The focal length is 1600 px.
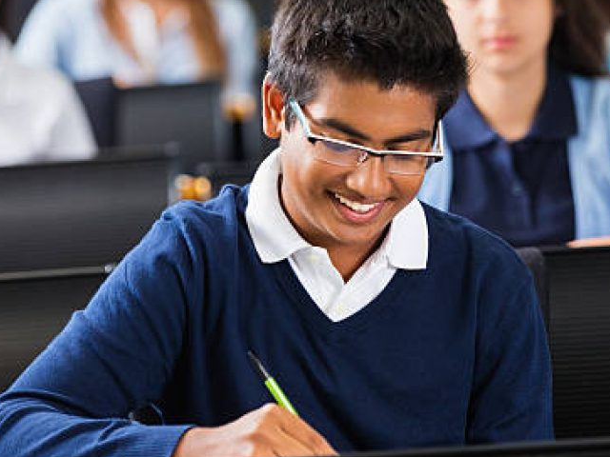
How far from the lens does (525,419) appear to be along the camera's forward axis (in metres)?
1.55

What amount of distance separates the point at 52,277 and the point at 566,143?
1.09 m

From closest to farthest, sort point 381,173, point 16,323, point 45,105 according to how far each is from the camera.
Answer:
1. point 381,173
2. point 16,323
3. point 45,105

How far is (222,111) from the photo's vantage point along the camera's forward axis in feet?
13.4

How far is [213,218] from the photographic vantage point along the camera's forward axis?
1.55m

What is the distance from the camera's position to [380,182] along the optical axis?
1.47m

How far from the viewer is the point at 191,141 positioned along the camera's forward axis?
391 centimetres

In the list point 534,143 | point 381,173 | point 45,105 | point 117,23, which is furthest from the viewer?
point 117,23

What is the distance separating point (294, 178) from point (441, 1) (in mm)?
224

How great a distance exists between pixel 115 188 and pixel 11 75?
130cm

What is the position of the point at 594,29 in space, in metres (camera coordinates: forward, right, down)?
(2.77, 0.50, -0.35)

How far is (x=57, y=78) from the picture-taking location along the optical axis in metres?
3.91

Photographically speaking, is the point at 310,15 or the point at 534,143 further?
the point at 534,143

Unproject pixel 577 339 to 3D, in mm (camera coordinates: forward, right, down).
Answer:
(1863, 318, 130)

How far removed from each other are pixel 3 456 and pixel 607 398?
77 cm

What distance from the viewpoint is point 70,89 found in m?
3.93

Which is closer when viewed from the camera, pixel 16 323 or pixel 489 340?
pixel 489 340

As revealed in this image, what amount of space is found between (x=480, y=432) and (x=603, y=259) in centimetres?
38

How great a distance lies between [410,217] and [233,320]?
0.67 ft

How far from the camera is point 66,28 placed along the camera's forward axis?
511 cm

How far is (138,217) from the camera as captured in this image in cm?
273

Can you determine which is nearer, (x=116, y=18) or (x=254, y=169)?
(x=254, y=169)

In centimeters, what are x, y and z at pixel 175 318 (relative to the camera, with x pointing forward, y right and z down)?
(149, -12, 8)
